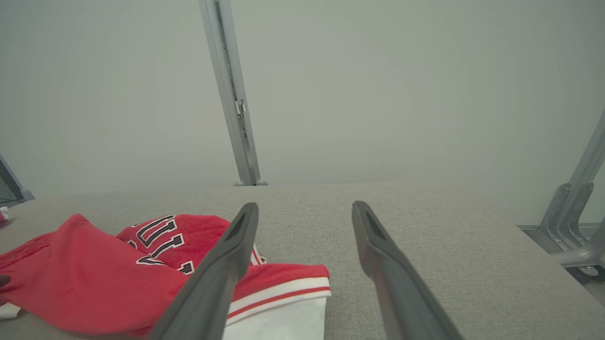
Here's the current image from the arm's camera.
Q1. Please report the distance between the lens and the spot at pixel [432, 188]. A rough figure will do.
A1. about 43 centimeters

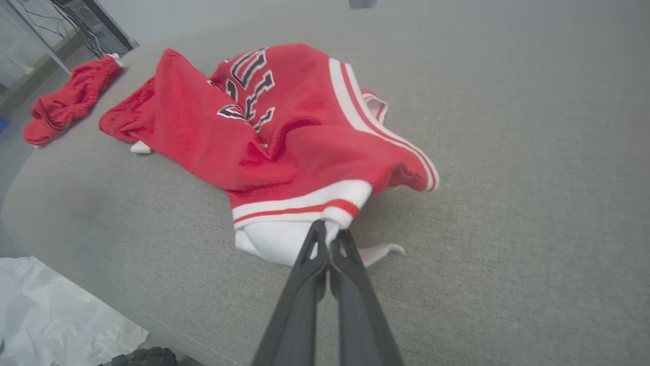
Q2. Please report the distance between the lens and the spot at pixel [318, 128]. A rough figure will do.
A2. about 15 centimeters

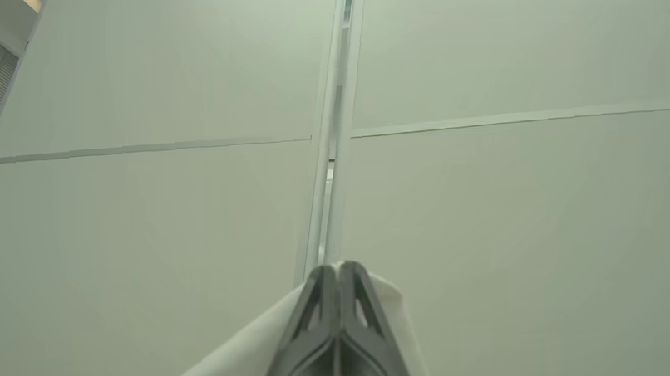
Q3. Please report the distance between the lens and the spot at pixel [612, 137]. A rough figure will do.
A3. about 52 centimeters

